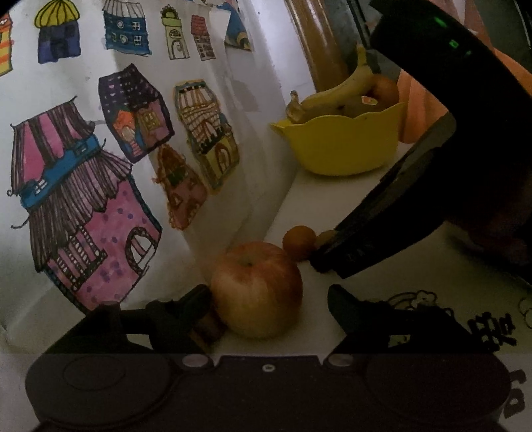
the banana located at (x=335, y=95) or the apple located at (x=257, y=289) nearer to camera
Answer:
The apple
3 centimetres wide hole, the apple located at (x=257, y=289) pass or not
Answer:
No
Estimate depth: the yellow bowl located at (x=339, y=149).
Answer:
31.4 centimetres
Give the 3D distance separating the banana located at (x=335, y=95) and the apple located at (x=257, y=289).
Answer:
31.7 centimetres
